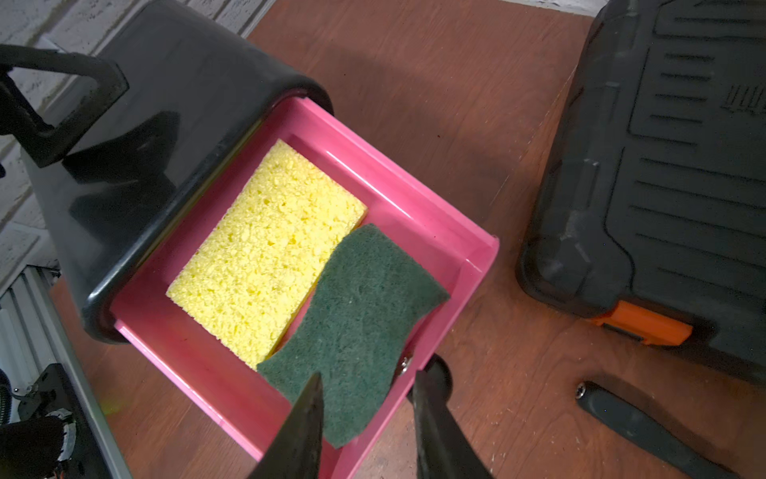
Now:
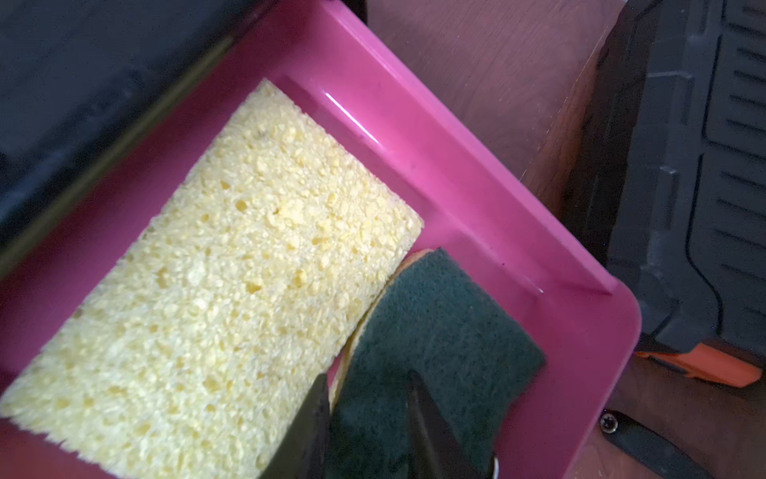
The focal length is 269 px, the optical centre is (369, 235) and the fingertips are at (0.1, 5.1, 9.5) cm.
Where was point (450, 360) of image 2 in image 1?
[375, 289]
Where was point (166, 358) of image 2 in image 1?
[230, 276]
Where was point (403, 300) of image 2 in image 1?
[345, 251]
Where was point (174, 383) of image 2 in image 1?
[233, 289]
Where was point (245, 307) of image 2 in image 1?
[267, 253]
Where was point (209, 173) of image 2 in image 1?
[252, 186]
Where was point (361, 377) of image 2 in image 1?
[319, 293]
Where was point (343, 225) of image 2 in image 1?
[317, 210]
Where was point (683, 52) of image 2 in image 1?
[611, 66]
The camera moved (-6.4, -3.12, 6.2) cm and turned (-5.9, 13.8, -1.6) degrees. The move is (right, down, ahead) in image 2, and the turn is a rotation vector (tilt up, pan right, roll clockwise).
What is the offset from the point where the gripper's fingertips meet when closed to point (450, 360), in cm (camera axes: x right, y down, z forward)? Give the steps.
Same point in image 1: (375, 289)
Lens distortion: small
With the camera's turn undone = (375, 289) rotated by (5.9, -13.8, 1.6) degrees = (308, 261)
Parallax in x = 308 - 450 = -142 px
Pixels from centre = 308 - 369 = -61 px
Depth = (focal length · move right - pixels from centre · move ahead) / parallax = (269 · (-6.4) - (-61) · 6.2) / (-142) = (-1721.6 - (-378.2)) / (-142) = -1343.4 / (-142) = 9.5 cm
Right of the camera ≈ 2.8 cm
Down from the camera ≈ 4.1 cm
From the fingertips = (right, down, depth) - fingertips = (2.8, 4.1, 9.5) - (0.1, 5.1, 9.5) = (2.7, -1.0, 0.0) cm
Between the fingers? maybe
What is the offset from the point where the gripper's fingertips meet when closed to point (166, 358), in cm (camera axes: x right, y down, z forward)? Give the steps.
Same point in image 1: (230, 276)
Lens distortion: small
With the camera's turn undone = (230, 276) rotated by (5.9, -13.8, 1.6) degrees = (135, 247)
Parallax in y = 247 - 358 = -111 px
Pixels from centre = 247 - 235 = 12 px
Depth = (focal length · move down - pixels from centre · move ahead) / parallax = (269 · (-3.12) - 12 · 6.2) / (-111) = (-839.28 - 74.4) / (-111) = -913.68 / (-111) = 8.2 cm
Right of the camera ≈ -6.2 cm
Down from the camera ≈ 3.5 cm
From the fingertips = (right, down, depth) - fingertips = (-6.2, 3.5, 8.2) - (0.1, 5.1, 9.5) = (-6.3, -1.6, -1.3) cm
Between the fingers? no
